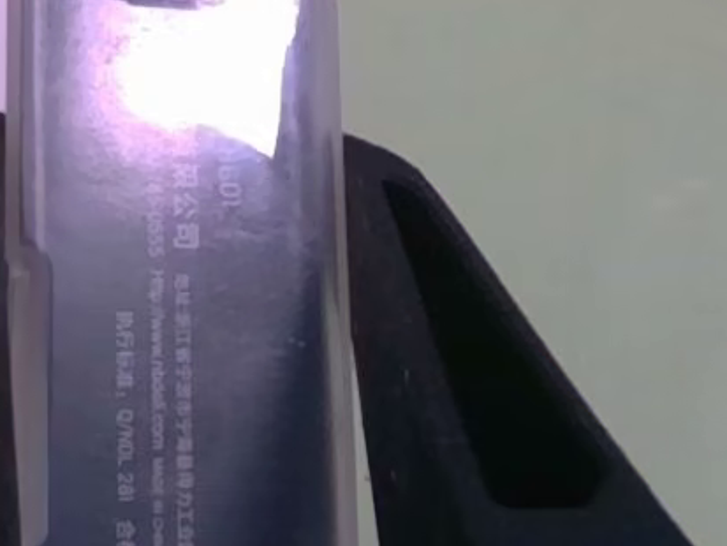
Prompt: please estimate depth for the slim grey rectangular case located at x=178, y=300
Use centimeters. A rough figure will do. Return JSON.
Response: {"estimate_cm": 11}

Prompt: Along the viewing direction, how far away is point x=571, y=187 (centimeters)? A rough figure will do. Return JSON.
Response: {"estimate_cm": 31}

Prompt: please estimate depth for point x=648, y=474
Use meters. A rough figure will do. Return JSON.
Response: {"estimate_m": 0.30}

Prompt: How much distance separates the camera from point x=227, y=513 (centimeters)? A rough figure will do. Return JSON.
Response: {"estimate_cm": 11}

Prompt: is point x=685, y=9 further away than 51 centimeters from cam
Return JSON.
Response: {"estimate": false}

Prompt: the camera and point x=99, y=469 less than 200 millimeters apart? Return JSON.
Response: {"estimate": true}

